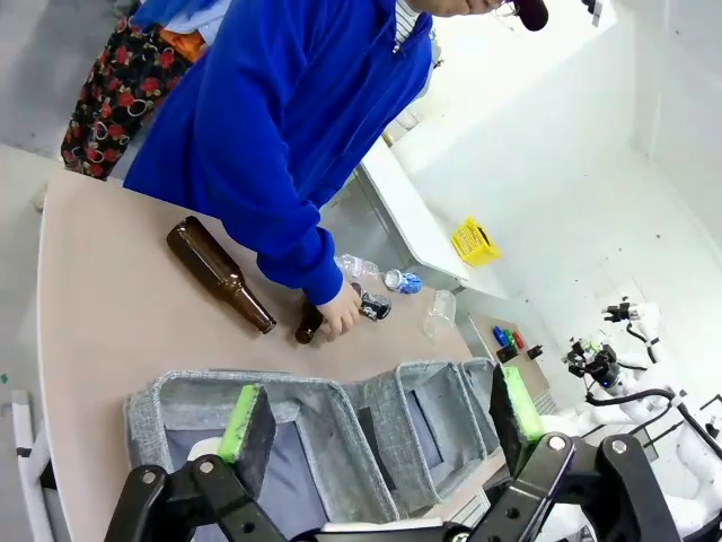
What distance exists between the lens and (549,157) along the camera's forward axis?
2559mm

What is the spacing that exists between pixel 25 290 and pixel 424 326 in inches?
49.50

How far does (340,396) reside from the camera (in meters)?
0.525

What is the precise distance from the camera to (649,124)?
2.343m

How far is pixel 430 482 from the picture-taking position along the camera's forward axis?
1.679ft

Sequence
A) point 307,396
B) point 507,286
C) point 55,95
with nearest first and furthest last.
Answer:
point 307,396
point 55,95
point 507,286

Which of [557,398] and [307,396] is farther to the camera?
[557,398]

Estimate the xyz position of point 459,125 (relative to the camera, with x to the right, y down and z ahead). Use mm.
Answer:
(527, -807, 2045)

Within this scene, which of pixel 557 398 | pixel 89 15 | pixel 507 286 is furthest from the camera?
pixel 507 286

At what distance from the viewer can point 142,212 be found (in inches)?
20.47

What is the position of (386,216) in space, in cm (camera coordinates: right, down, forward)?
(9.7, -23.2, 154.8)

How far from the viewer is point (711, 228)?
2403 millimetres

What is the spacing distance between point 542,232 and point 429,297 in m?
2.475

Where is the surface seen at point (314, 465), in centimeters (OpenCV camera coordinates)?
(-6.2, 24.8, 49.8)

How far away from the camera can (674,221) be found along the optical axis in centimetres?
262.2

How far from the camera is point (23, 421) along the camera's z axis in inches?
31.23

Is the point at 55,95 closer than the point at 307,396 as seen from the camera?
No

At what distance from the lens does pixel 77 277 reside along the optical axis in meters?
0.382

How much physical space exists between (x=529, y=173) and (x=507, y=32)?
1.071 metres

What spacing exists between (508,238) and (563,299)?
28.81 inches

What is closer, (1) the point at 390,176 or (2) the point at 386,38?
(2) the point at 386,38

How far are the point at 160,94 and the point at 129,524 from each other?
1.221 metres

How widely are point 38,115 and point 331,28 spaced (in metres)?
1.683
